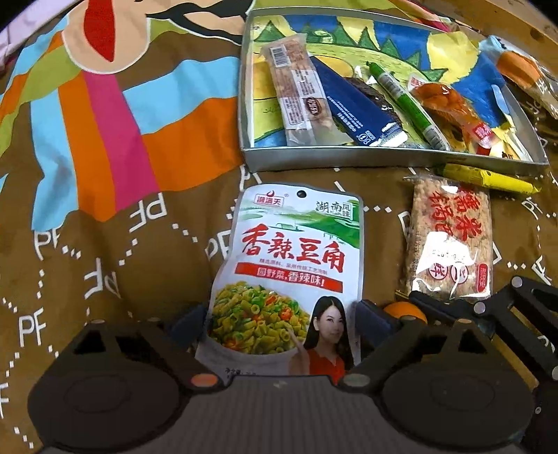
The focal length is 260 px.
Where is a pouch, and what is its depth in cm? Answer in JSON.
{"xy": [289, 272], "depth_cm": 15.9}
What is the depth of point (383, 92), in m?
0.23
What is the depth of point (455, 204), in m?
0.17
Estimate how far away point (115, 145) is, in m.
0.20
